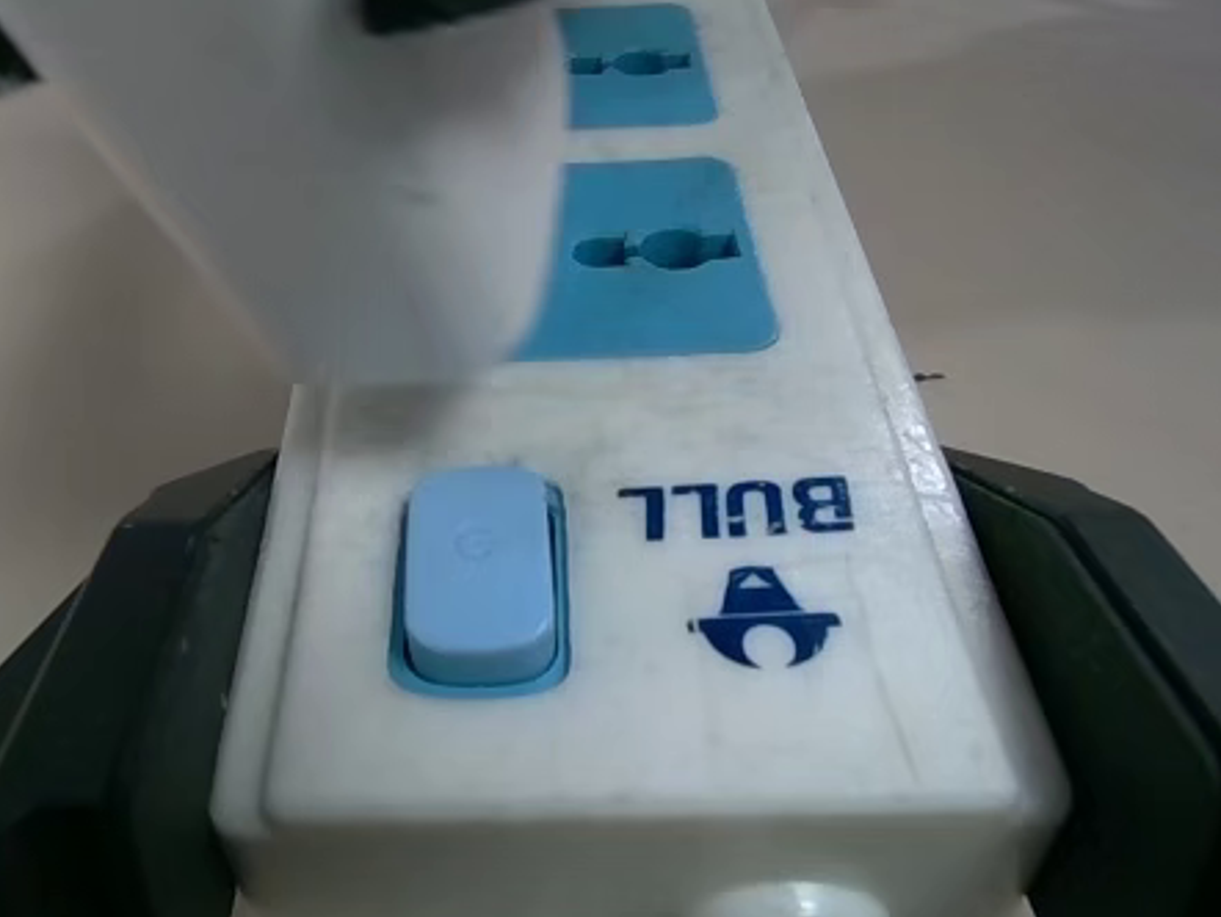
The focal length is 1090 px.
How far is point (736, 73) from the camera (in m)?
0.137
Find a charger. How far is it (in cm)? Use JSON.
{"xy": [261, 51], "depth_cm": 5.7}
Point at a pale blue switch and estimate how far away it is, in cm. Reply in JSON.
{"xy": [479, 575], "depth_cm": 7.7}
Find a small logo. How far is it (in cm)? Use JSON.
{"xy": [763, 614], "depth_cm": 7.7}
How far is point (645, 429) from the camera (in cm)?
9.2
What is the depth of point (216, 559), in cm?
8.1
